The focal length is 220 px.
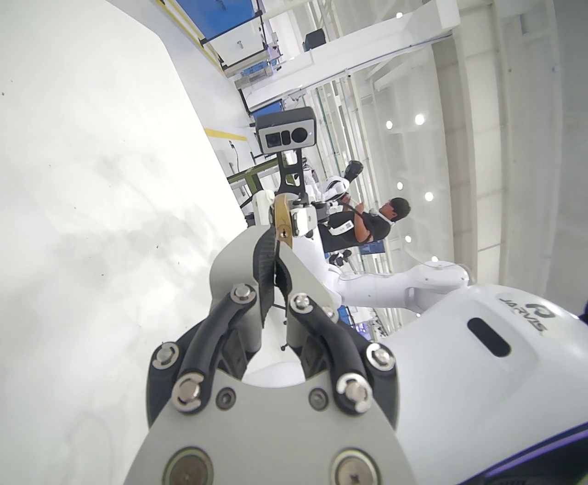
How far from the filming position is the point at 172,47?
2.273m

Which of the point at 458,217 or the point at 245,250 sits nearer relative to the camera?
the point at 245,250

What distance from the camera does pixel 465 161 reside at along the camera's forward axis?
343.8 cm

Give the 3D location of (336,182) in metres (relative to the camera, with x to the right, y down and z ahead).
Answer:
(0.691, -0.733, 2.564)

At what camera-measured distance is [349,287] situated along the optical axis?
586 mm

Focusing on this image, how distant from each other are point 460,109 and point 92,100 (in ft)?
14.896

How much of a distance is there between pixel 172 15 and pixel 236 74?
98.35 inches

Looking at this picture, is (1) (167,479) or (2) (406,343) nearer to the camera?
(1) (167,479)

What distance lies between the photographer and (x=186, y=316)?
0.326 metres

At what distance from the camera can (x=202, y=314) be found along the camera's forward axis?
14.41 inches

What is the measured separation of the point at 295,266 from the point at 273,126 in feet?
0.603

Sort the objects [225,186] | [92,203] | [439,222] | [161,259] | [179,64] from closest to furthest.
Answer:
[92,203] → [161,259] → [225,186] → [179,64] → [439,222]

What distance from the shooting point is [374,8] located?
353.0cm

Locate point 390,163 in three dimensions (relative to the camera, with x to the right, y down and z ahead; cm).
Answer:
(255.3, -184.8, 490.6)

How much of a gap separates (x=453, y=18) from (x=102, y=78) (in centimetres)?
410.8

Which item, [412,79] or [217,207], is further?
[412,79]

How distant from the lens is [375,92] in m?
4.533

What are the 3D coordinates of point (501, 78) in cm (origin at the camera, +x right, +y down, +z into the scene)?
(281.1, -209.0, 243.5)

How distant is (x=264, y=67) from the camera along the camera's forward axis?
4418mm

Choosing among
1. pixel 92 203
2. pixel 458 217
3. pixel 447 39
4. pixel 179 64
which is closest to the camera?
pixel 92 203

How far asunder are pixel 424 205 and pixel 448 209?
522mm

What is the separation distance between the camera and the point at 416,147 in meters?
4.207

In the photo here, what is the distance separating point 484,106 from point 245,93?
4171 mm
